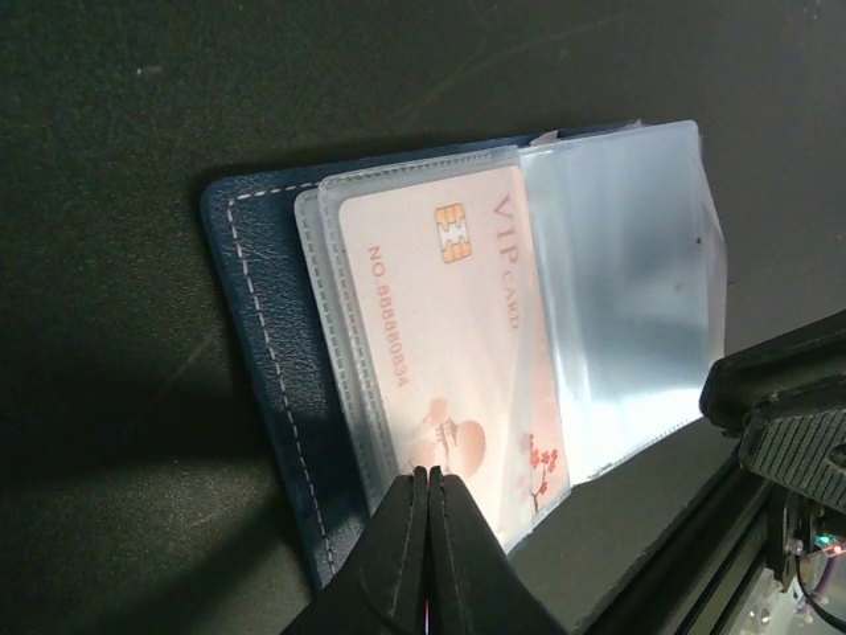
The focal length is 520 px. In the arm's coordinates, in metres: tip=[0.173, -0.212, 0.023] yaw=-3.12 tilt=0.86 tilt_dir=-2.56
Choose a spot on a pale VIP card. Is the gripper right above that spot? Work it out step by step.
Pale VIP card: pixel (439, 250)
Spot straight below the gripper: (386, 485)
Error right in the image ≈ 0.009 m
Error up in the image ≈ 0.047 m
Image right, in the arm's axes = (cos(yaw), sin(yaw)) = (cos(-3.12), sin(-3.12)) = (-1.000, -0.022)
Image up, in the arm's axes = (-sin(yaw), cos(yaw)) = (0.022, -1.000)
Move = error right × image right + error up × image up = 0.009 × (-1.000, -0.022) + 0.047 × (0.022, -1.000) = (-0.008, -0.047) m
Target = tip + move = (0.173, -0.212) + (-0.008, -0.047) = (0.165, -0.259) m
Length of the move = √((-0.008)² + (-0.047)²) = 0.048 m
Lined up (within 0.02 m)? 0.048 ≥ 0.02, so no
